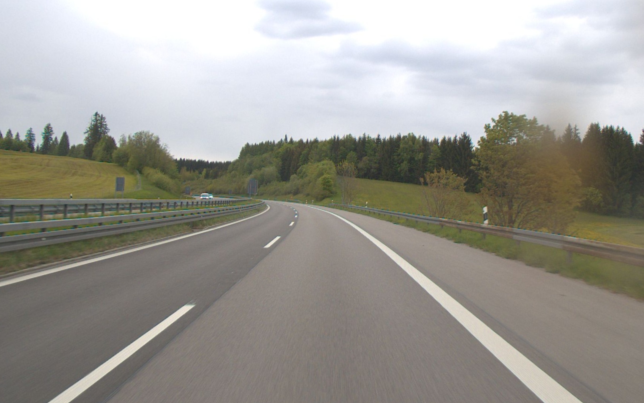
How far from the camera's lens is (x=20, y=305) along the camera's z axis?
369 inches

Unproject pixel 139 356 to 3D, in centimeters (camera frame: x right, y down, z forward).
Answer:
(-176, 143, 632)

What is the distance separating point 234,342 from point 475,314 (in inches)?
133

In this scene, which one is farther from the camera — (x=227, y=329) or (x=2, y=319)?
(x=2, y=319)

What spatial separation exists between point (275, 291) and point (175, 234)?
665 inches

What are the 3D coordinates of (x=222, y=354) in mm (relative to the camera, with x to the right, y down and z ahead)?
(-978, 1437, 6432)

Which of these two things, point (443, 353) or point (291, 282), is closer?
point (443, 353)

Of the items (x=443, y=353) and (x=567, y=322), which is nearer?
(x=443, y=353)

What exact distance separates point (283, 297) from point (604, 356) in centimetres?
504

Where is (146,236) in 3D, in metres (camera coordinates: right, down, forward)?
(-6.16, 1.19, 22.93)

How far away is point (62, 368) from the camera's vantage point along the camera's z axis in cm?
596

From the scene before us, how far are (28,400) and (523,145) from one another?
37.1 metres

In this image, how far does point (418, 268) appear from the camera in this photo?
46.3 feet

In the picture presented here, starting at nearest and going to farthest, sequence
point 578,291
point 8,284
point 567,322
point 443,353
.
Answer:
1. point 443,353
2. point 567,322
3. point 578,291
4. point 8,284

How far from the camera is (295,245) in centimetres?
2124

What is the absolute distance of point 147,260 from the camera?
53.2 feet

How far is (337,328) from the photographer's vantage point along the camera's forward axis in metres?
7.59

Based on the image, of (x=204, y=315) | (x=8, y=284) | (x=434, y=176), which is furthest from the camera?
(x=434, y=176)

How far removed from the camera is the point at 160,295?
33.6 ft

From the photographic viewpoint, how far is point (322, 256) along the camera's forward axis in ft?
55.8

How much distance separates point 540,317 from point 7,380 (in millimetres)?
6148

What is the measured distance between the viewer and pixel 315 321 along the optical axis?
7.98m

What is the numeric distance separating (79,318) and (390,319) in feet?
12.9
